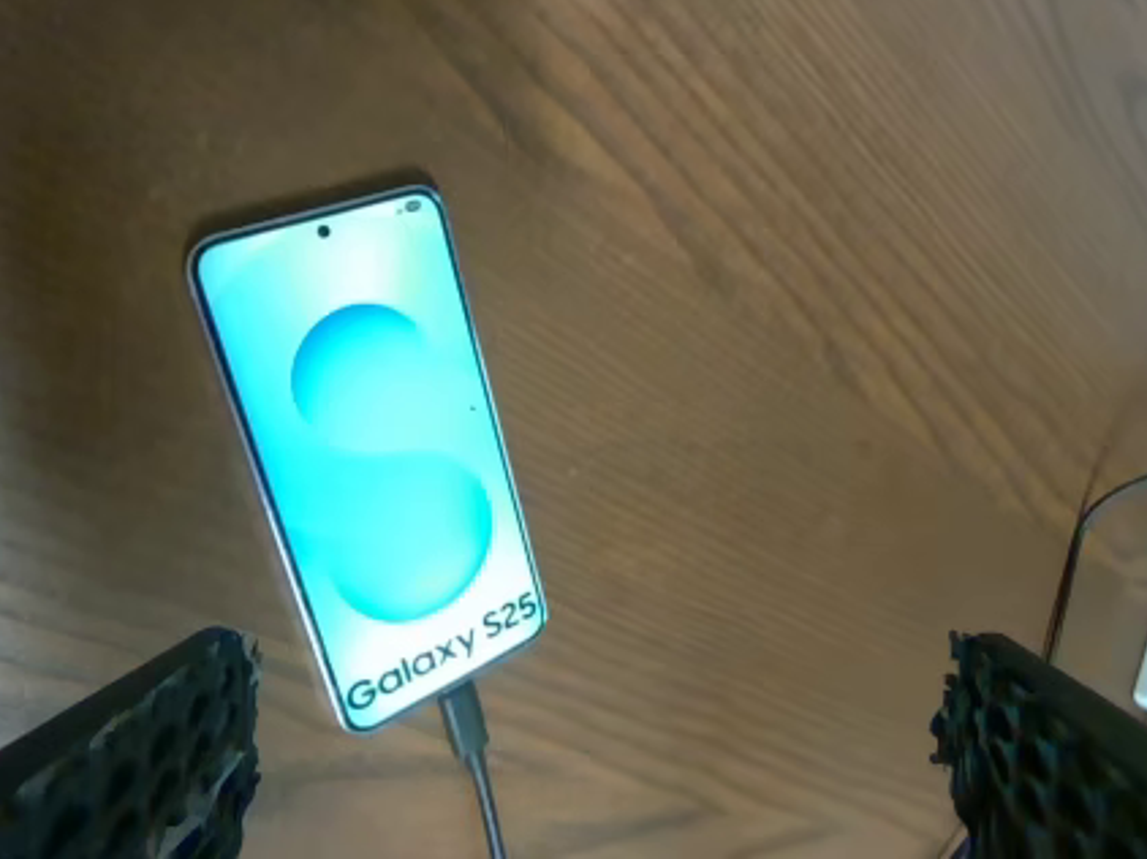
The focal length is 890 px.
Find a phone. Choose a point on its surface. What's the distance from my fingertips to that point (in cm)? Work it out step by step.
Where the fingertips would meet: pixel (588, 684), depth ≈ 9.5 cm
Phone: pixel (327, 286), depth ≈ 23.0 cm
Ahead = object depth − fingertip depth = 23.0 − 9.5 = 13.5 cm
Right of the fingertips ≈ -6.9 cm
Down from the fingertips ≈ -5.6 cm
Distance = √(ahead² + right² + down²) = √(13.5² + (-6.9)² + (-5.6)²) = 16.2 cm
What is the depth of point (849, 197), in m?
0.361
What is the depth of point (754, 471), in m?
0.345
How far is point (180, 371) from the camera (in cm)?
21.8
